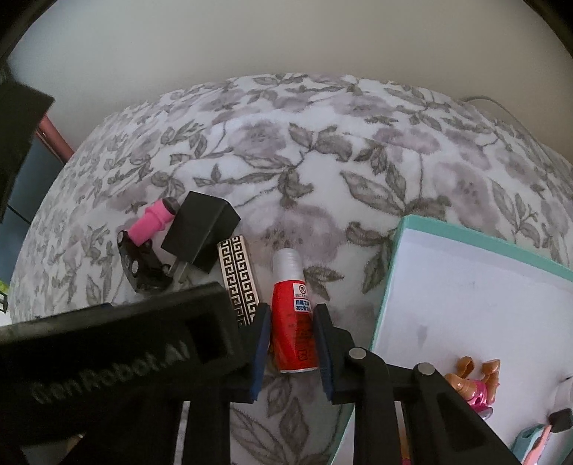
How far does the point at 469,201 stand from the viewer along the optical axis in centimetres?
15.1

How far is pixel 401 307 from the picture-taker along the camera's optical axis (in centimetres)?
12.4

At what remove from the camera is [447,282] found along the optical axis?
12.3 cm

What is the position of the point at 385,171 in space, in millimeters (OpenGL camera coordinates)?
(84, 54, -179)

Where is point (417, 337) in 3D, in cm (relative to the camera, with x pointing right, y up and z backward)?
(8.1, -6.3, -11.2)

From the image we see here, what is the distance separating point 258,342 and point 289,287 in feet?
0.138

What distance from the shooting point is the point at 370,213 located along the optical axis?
0.163 m

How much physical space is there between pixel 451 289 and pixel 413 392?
3.73 inches

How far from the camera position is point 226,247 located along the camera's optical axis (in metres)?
0.154

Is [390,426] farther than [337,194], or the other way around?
[337,194]

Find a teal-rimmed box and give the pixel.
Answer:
[393,270]

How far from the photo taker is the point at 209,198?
16.0cm

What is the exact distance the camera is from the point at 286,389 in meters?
0.115

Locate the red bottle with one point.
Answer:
[293, 330]

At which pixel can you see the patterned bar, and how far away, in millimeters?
(239,282), 140 millimeters

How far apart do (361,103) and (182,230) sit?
243mm

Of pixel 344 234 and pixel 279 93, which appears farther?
pixel 279 93

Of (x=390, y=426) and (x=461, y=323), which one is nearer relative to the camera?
(x=390, y=426)

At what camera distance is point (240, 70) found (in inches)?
14.01

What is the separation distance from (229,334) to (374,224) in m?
0.138
